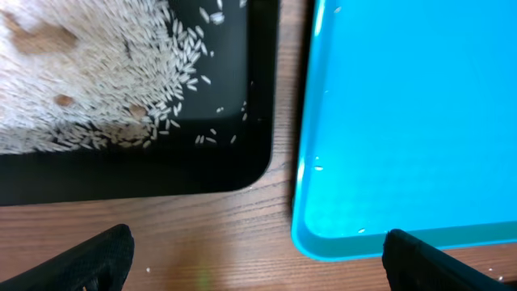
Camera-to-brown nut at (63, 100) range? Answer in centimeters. Approximately 15.1cm.
